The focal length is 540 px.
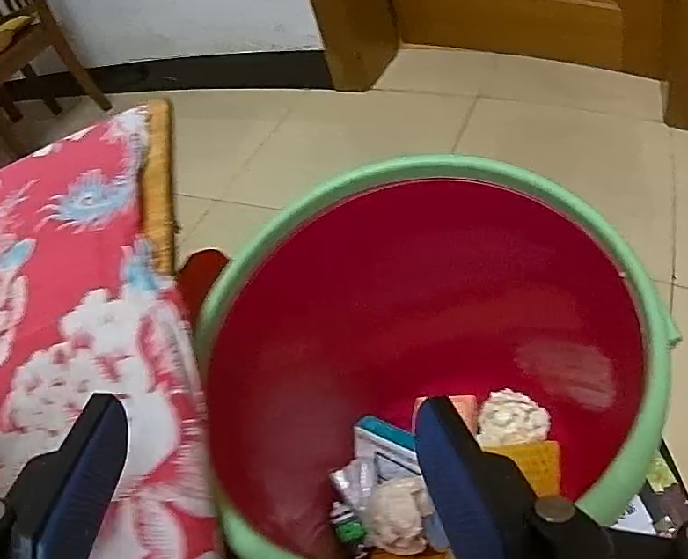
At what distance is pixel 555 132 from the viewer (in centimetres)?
114.0

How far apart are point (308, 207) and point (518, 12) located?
126.2cm

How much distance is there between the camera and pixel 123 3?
150.7 centimetres

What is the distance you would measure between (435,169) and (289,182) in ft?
3.118

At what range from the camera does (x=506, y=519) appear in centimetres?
7.9

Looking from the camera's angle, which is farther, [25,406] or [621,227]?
[621,227]

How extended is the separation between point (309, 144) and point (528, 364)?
102.9cm

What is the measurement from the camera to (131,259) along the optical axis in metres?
0.291

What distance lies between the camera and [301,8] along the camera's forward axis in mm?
1312

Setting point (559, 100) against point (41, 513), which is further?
point (559, 100)

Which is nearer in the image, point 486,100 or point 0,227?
point 0,227

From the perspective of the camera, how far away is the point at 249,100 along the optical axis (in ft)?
5.073

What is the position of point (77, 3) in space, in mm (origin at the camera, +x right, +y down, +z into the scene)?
(-911, -979, 1554)

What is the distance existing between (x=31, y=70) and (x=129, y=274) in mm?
2075

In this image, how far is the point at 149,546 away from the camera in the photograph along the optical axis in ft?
0.590

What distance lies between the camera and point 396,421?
0.449m

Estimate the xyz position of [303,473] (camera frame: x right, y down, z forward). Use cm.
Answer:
(-2.8, 14.6, 38.9)
